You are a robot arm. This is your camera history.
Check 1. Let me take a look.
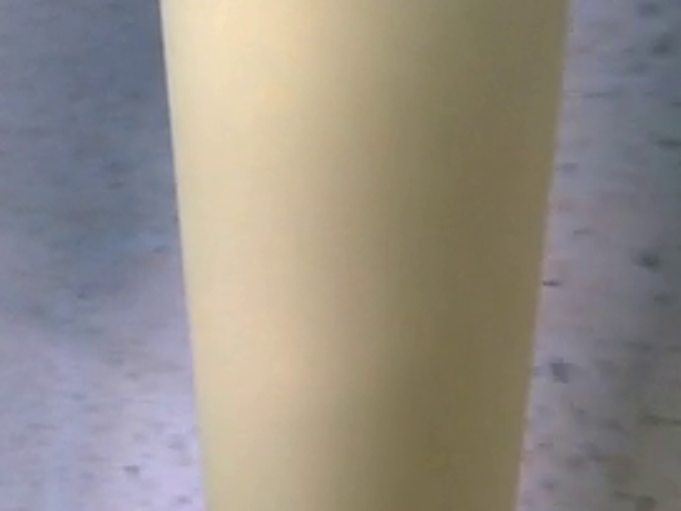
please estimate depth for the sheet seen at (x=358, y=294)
Approximately 5.0 centimeters.
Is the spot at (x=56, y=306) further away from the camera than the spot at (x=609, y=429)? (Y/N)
Y
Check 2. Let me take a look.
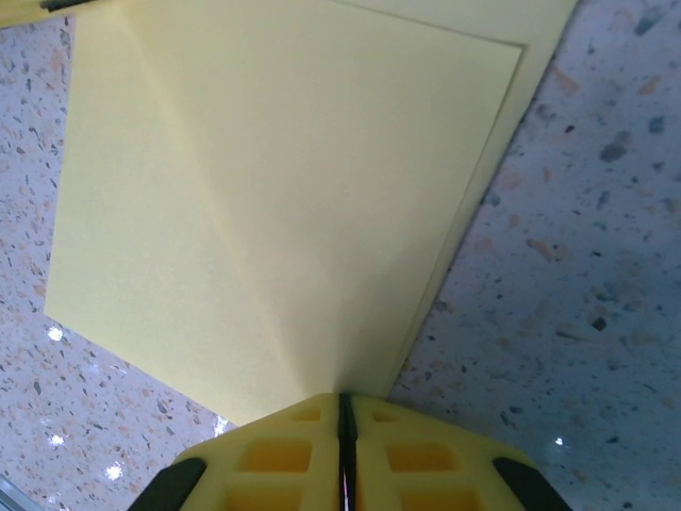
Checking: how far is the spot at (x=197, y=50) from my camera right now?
Estimated at 8.2 centimeters.
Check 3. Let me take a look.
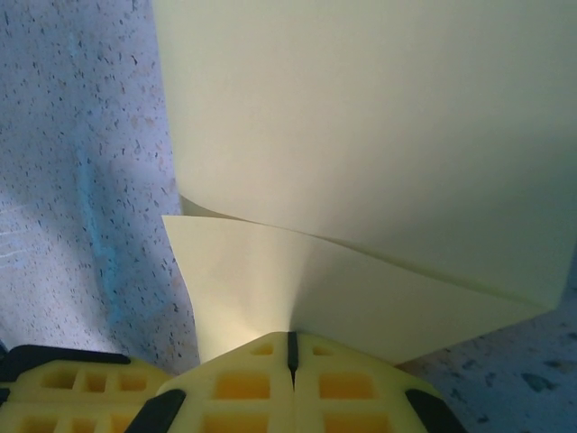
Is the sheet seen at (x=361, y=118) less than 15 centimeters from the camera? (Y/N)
Y
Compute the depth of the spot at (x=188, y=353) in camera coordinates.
Around 13.2 centimeters.
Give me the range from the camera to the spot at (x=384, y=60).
Roughly 6.3 centimeters from the viewpoint.
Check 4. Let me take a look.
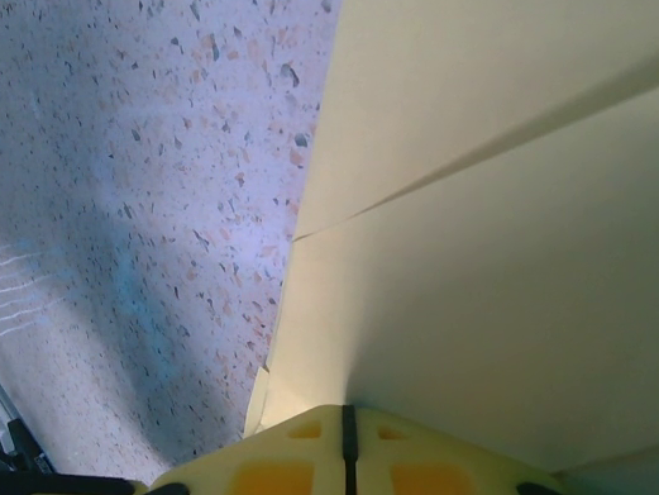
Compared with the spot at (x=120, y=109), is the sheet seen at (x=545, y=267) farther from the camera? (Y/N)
N
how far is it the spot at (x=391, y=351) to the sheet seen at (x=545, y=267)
Best guess: 3.2 centimeters.
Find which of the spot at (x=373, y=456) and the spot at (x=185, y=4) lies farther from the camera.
the spot at (x=185, y=4)
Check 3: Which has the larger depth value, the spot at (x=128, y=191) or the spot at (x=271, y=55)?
The spot at (x=128, y=191), I'd say.
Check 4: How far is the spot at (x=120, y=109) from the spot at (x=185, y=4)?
4.4 centimeters
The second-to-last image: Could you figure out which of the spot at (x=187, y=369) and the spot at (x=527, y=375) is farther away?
The spot at (x=187, y=369) is further.
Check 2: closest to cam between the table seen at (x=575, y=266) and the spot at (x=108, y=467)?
Should be the table seen at (x=575, y=266).
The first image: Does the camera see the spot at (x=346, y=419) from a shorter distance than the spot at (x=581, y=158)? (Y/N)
Y
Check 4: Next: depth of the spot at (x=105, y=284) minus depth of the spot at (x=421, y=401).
9.8 centimeters, approximately.
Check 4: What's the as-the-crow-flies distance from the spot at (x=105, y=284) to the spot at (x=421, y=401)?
They're about 13.7 centimeters apart.
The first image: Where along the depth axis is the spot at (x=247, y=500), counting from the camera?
The depth is 5.4 centimeters.
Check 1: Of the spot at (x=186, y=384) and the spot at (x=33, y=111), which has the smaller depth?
That would be the spot at (x=186, y=384).
